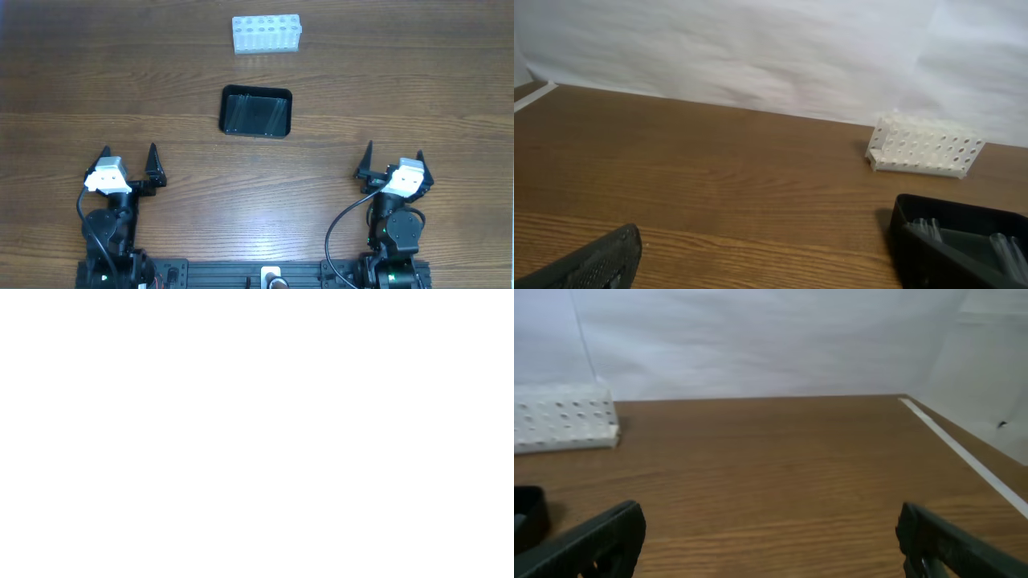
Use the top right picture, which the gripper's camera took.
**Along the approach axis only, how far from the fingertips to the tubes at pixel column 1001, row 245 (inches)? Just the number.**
7.2

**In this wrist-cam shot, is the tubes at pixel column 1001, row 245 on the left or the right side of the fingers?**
right

